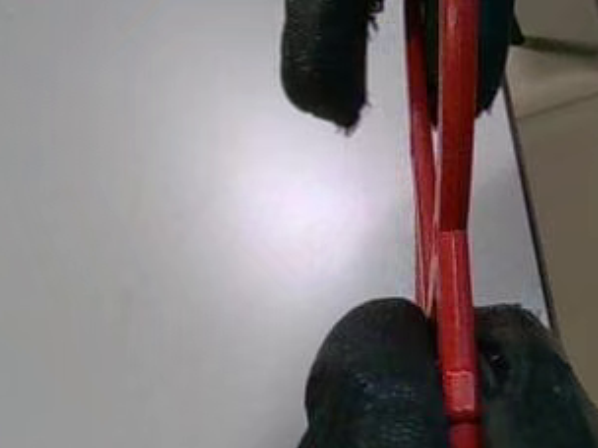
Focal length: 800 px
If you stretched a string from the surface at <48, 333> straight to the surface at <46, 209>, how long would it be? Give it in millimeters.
87

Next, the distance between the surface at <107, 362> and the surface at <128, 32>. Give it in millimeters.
238

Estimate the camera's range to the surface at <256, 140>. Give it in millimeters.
419

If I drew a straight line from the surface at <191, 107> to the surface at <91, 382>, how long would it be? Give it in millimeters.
164

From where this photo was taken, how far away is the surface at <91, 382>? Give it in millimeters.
389

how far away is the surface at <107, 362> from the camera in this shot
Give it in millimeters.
390

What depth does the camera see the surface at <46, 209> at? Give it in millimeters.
476

